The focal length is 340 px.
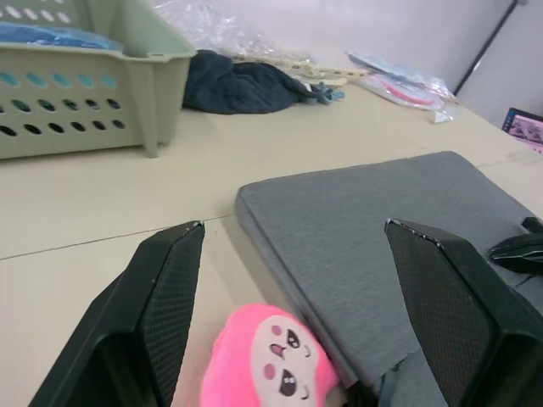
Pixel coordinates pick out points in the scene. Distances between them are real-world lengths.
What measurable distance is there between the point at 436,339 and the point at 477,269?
0.74 inches

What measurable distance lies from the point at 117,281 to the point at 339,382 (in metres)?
0.198

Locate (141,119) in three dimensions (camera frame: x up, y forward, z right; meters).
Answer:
(0.086, 0.330, -0.128)

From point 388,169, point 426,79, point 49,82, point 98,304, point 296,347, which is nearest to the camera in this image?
point 98,304

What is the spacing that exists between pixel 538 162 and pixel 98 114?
2.773 ft

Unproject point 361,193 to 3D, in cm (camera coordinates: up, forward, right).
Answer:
(1.2, 36.7, 10.1)

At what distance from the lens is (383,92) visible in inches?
29.20

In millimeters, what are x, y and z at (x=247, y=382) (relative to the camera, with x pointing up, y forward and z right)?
(-92, 171, -12)

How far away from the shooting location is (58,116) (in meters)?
0.301

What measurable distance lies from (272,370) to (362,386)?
70mm

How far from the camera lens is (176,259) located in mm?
74

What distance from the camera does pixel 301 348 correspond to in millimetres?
200

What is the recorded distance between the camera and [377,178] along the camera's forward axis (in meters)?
0.404

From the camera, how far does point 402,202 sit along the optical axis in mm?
372

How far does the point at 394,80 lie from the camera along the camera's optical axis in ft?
2.625

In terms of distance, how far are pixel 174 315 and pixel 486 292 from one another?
6.2cm

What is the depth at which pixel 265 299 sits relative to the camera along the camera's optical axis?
10.59 inches

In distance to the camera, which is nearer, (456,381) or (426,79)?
(456,381)

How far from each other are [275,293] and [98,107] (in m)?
0.238

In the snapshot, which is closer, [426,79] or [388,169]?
[388,169]

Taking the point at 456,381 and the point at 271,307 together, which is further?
the point at 271,307

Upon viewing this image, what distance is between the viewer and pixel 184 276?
0.265 feet

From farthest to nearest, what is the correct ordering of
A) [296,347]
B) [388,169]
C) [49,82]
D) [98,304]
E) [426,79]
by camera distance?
[426,79]
[388,169]
[49,82]
[296,347]
[98,304]
